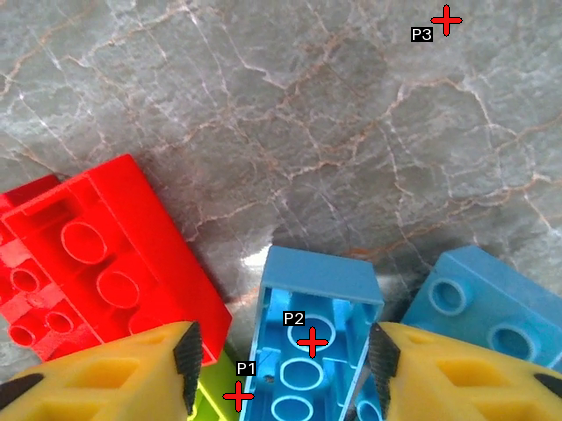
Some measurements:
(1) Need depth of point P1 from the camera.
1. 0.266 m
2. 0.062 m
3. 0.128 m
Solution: 3
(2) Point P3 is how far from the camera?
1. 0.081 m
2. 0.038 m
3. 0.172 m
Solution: 1
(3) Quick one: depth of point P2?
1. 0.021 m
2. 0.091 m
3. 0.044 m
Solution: 2
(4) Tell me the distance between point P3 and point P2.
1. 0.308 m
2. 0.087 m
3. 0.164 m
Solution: 2
